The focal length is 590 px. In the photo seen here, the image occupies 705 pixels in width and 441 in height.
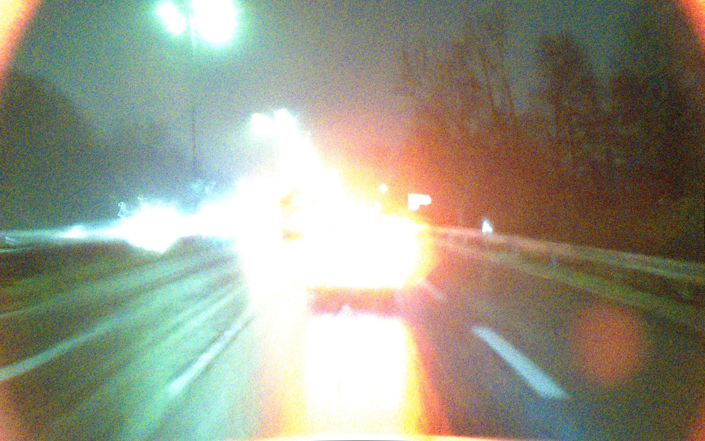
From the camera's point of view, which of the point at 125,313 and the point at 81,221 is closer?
the point at 125,313

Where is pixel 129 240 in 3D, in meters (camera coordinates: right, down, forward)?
(-6.77, 0.65, 17.54)

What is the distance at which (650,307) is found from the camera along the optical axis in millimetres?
10183

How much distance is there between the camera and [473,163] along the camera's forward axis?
34.0 meters

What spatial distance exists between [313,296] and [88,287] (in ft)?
15.3

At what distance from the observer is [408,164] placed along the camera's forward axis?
54.5 meters

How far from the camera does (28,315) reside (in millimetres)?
8561

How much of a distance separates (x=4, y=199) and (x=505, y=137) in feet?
102

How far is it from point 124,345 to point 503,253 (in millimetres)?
17585

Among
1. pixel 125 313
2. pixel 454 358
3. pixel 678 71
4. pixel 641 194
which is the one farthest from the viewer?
pixel 641 194

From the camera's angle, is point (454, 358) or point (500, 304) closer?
point (454, 358)

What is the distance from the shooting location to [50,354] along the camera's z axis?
20.8 ft

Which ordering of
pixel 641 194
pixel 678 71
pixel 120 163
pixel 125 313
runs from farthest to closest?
pixel 120 163 → pixel 641 194 → pixel 678 71 → pixel 125 313

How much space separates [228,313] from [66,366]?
3.43m

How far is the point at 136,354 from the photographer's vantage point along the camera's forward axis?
6.38m

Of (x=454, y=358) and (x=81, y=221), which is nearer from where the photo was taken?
(x=454, y=358)

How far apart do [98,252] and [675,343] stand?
522 inches

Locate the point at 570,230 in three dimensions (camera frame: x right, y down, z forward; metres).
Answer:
(8.17, 0.48, 22.83)

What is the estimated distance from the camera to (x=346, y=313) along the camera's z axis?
9.28 meters

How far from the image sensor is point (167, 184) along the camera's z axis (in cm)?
2669

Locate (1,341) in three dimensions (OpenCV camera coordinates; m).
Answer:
(-4.12, 1.37, 6.84)

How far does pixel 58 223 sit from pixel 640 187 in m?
37.8

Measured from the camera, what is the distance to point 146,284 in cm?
1239
